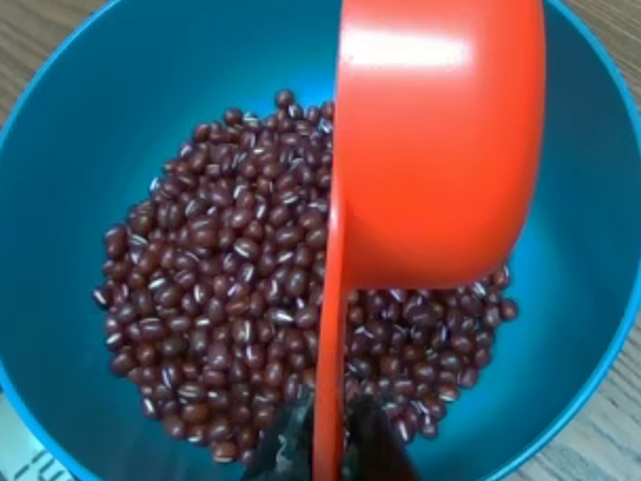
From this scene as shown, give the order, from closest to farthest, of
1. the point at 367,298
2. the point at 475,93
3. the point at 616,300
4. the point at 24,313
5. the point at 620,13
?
the point at 475,93 → the point at 616,300 → the point at 24,313 → the point at 367,298 → the point at 620,13

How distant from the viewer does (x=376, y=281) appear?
0.351ft

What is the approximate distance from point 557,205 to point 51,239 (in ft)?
0.485

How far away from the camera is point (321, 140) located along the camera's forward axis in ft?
0.778

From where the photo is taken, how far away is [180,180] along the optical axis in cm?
22.8

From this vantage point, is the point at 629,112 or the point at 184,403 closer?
the point at 629,112

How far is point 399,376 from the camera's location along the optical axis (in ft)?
0.655

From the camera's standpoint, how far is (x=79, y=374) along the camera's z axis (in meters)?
0.186

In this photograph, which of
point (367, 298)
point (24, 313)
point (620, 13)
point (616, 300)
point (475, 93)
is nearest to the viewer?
point (475, 93)

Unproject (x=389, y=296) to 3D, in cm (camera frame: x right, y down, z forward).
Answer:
(2.1, 1.6, 20.6)

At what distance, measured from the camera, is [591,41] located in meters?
0.171

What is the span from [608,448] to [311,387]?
0.109m

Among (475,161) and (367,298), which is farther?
(367,298)

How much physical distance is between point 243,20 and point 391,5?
0.143 m

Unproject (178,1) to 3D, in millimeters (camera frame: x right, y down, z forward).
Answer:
(-44, -75, 210)

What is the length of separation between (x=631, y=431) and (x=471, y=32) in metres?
0.188

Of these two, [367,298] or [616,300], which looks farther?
[367,298]

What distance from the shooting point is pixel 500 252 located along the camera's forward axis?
104mm

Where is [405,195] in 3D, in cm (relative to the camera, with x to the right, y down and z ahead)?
(1.2, -0.6, 9.4)

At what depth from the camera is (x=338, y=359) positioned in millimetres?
85

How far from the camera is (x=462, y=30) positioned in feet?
0.300

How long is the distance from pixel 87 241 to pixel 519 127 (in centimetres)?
15.7

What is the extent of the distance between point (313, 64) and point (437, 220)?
0.514 feet
